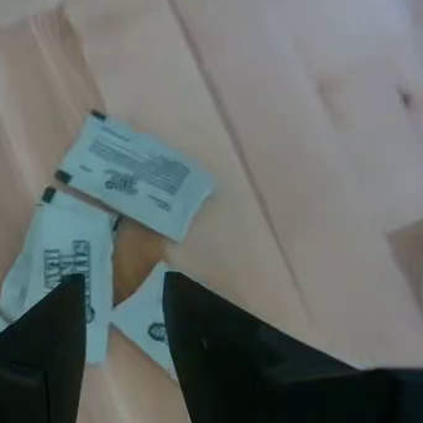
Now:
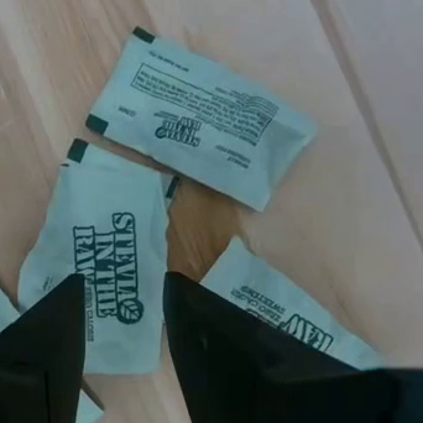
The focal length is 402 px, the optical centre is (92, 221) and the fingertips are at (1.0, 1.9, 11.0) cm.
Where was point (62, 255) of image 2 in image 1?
[35, 271]
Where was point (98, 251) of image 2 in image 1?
[62, 269]
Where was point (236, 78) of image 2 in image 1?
[161, 147]
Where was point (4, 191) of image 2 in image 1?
out of view
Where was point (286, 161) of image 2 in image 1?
[195, 206]
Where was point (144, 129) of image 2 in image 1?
[97, 181]
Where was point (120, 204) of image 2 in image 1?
[79, 234]
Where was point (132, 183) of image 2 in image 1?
[88, 219]
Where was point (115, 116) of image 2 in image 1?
[77, 172]
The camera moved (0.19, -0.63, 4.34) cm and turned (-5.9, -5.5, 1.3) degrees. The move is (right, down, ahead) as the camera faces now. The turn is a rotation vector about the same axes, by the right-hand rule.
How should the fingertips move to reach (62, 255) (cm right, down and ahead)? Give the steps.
Same point in image 1: (35, 271)
Lens distortion: small
Without the rotation = (35, 271) rotated by (5.9, 5.5, -1.3) degrees = (75, 230)
Parallax in y = 230 - 255 = -25 px
Pixels from centre = 230 - 221 = 9 px
Depth = (focal length · move down - pixels from centre · move ahead) / parallax = (402 · (-0.63) - 9 · 4.34) / (-25) = (-253.26 - 39.06) / (-25) = -292.32 / (-25) = 11.7 cm
Right of the camera = (x - centre x) · depth / focal length = (62 - 92) · 11.7 / 402 = -0.9 cm
Down from the camera = (y - centre y) · depth / focal length = (255 - 221) · 11.7 / 402 = 1.0 cm
From the fingertips = (right, down, depth) - fingertips = (-0.9, 1.0, 11.7) - (1.0, 1.9, 11.0) = (-1.9, -0.9, 0.7) cm
If I closed now, would that point be between the fingertips? maybe
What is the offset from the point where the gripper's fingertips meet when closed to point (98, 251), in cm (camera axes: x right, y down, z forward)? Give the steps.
Same point in image 1: (62, 269)
Lens distortion: small
Without the rotation = (62, 269) rotated by (5.9, 5.5, -1.3) degrees = (101, 228)
Parallax in y = 228 - 251 = -23 px
Pixels from centre = 228 - 221 = 7 px
Depth = (focal length · move down - pixels from centre · move ahead) / parallax = (402 · (-0.63) - 7 · 4.34) / (-23) = (-253.26 - 30.38) / (-23) = -283.64 / (-23) = 12.3 cm
Right of the camera = (x - centre x) · depth / focal length = (98 - 92) · 12.3 / 402 = 0.2 cm
Down from the camera = (y - centre y) · depth / focal length = (251 - 221) · 12.3 / 402 = 0.9 cm
From the fingertips = (right, down, depth) - fingertips = (0.2, 0.9, 12.3) - (1.0, 1.9, 11.0) = (-0.8, -1.0, 1.3) cm
If I closed now, would that point be between the fingertips? no
